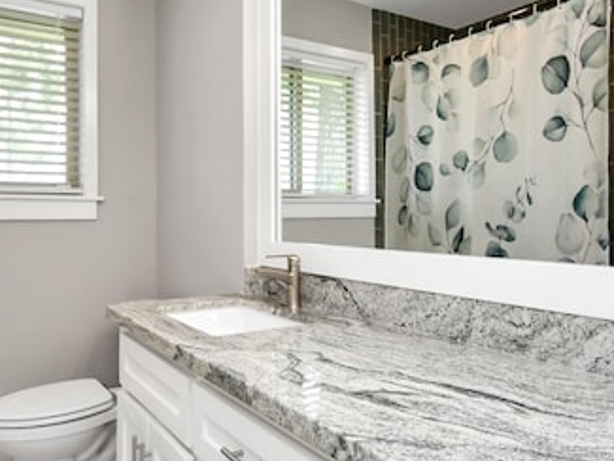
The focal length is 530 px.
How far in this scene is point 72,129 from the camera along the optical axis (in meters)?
2.40

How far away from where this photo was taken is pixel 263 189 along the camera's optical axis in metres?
1.89

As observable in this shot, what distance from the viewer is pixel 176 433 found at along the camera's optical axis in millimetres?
1222

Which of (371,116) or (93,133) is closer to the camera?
(371,116)

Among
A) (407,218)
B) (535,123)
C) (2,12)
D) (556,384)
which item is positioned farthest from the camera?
(2,12)

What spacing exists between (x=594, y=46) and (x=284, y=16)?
3.49 feet

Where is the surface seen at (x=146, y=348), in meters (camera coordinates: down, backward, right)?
(0.32, -1.42, -0.44)

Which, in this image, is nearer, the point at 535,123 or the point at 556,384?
the point at 556,384

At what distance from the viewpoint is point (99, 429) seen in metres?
2.08

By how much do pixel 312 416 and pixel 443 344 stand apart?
0.55 m

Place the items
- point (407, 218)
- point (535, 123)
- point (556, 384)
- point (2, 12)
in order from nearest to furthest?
point (556, 384) < point (535, 123) < point (407, 218) < point (2, 12)

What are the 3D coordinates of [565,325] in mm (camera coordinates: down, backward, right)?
(180, -1048, 489)

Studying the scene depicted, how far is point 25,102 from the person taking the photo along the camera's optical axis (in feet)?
7.46

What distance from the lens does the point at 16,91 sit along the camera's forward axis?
2.25 meters

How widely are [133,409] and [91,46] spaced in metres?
1.73

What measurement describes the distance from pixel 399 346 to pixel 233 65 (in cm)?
126

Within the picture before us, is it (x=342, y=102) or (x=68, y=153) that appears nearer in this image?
(x=342, y=102)

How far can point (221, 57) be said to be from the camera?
79.7 inches

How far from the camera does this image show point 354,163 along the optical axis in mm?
1600

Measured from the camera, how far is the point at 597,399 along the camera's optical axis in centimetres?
86

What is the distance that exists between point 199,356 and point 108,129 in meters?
1.73

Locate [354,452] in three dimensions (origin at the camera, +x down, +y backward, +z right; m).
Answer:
(0.28, -0.68, 0.06)

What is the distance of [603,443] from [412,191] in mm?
815
